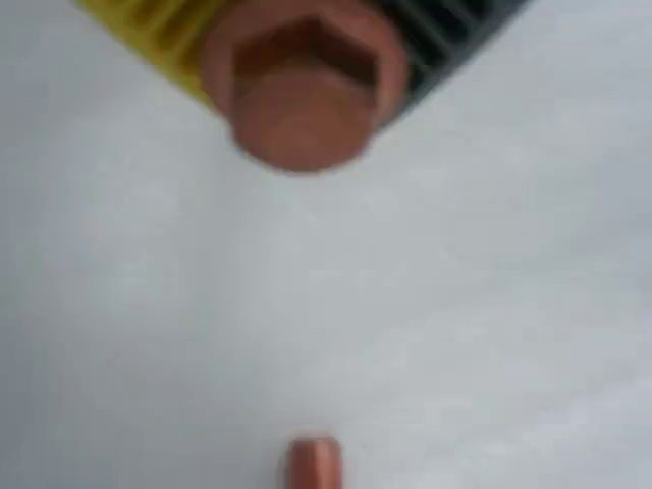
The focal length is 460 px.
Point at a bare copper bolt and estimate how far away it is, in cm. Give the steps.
Position in the image: (316, 457)
Opposite edges: (288, 463), (341, 463)
Size in pixels = 341 - 288 = 53 px
True size ≈ 2.2 cm
Depth = focal length * true size / size in pixels = 460 * 2.2 / 53 = 19.1 cm
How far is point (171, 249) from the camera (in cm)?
19.5
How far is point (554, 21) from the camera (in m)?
0.156
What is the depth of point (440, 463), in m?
0.192
